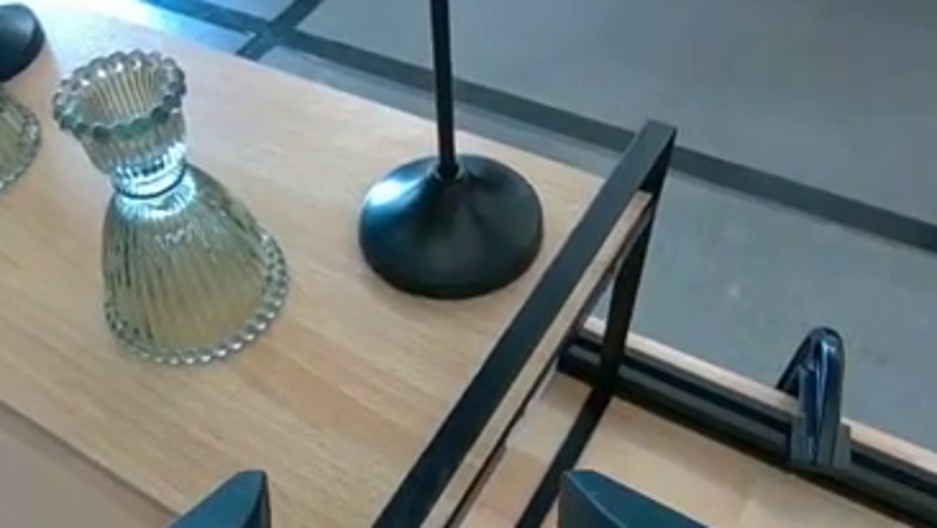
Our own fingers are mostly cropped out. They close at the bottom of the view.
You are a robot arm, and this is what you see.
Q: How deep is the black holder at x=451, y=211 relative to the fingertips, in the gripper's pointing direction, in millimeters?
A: About 202 millimeters.
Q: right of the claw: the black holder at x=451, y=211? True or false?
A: True.
